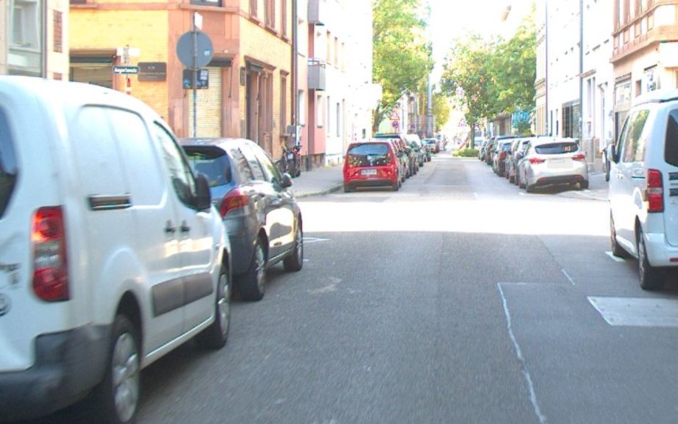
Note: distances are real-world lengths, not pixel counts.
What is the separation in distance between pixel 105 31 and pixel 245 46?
3.98 m

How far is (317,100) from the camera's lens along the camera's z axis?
53067mm

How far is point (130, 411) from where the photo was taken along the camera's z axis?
6257 mm

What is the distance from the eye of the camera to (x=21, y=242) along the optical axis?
5515 mm

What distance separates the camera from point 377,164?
1380 inches

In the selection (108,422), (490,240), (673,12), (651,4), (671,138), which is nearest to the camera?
(108,422)

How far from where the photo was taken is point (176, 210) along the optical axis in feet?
24.4

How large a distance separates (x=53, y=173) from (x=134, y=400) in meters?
1.32

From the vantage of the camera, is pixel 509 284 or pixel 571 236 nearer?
pixel 509 284

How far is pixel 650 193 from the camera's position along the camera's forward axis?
1147 cm

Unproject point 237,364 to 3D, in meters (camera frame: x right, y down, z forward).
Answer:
(-0.66, 0.96, 8.18)

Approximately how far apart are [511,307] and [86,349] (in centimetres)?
553

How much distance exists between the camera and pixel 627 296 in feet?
36.8

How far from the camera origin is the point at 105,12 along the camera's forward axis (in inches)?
1316

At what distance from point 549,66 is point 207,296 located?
65.8m

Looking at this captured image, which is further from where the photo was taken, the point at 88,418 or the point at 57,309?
the point at 88,418

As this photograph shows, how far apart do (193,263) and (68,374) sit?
2266 millimetres

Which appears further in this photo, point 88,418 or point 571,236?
point 571,236

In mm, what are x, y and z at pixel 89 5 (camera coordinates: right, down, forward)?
(-6769, -5395, 33394)

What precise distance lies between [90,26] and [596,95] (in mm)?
23221

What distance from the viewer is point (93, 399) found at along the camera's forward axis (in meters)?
6.04

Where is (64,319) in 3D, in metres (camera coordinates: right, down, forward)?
(-1.22, 0.45, 5.56)

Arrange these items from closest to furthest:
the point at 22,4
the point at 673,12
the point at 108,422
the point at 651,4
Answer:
the point at 108,422
the point at 22,4
the point at 673,12
the point at 651,4
